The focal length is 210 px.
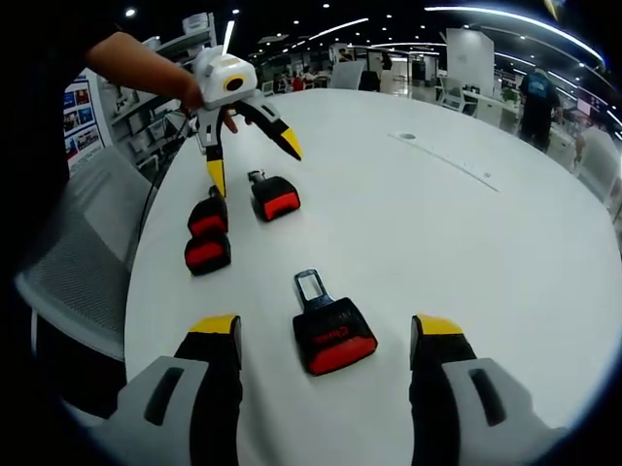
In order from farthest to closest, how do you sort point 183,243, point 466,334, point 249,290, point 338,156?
point 338,156, point 183,243, point 249,290, point 466,334

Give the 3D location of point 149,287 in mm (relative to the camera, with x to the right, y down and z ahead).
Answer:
(-216, 75, 191)

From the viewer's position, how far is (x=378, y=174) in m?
0.313

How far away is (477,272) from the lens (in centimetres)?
16.0

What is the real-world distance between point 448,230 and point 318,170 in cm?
22.9

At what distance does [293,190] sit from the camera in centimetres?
24.8

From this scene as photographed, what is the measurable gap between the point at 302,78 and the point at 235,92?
4900 millimetres

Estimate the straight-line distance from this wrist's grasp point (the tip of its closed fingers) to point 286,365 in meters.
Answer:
0.049

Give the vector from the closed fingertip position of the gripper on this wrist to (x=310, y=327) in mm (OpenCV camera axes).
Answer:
(-8, 4, 1)

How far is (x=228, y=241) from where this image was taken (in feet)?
0.734

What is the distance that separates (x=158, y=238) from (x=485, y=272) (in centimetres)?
44.8

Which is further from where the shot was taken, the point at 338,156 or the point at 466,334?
the point at 338,156

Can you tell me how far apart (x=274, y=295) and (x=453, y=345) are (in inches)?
5.89

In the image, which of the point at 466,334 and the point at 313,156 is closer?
the point at 466,334

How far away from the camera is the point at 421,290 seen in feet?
0.528

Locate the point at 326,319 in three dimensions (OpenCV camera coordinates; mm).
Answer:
(6, 61, 129)

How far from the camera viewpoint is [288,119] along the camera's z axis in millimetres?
670

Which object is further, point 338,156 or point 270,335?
point 338,156

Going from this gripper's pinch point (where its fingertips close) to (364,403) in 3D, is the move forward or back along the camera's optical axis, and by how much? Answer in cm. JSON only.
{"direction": "back", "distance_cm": 2.5}

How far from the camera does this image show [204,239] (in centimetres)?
19.8

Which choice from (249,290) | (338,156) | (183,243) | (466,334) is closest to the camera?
(466,334)

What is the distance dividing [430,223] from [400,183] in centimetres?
9.4

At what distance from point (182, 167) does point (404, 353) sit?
26.24 inches

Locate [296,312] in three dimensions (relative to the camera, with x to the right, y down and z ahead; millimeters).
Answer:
(-17, 70, 163)

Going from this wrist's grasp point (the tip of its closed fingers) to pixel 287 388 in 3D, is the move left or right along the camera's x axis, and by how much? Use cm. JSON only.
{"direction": "left", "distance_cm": 2.5}

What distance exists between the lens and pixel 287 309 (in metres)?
0.166

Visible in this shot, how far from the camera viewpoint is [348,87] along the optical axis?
4.237ft
